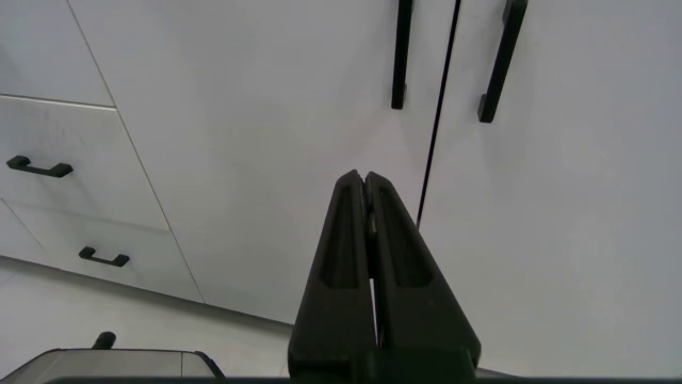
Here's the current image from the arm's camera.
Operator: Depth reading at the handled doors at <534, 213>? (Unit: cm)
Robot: 35.6 centimeters
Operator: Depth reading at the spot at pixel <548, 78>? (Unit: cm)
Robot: 27.6 centimeters
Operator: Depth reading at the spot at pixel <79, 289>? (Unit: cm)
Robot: 83.0 centimeters
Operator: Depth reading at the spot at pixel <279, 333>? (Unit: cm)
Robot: 73.5 centimeters
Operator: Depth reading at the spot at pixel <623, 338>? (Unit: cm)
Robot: 43.8 centimeters
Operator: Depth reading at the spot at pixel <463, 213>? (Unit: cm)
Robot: 38.0 centimeters
